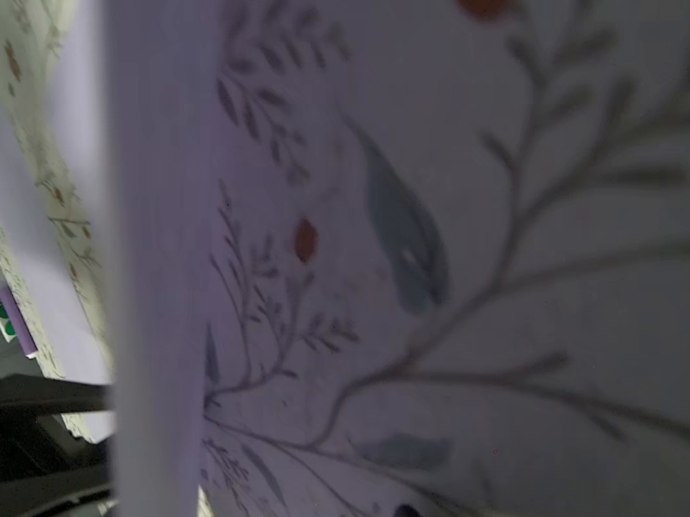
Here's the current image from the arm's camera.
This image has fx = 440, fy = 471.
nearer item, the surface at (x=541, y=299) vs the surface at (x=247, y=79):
The surface at (x=541, y=299)
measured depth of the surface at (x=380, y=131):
0.071 meters
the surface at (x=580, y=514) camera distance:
0.072 meters
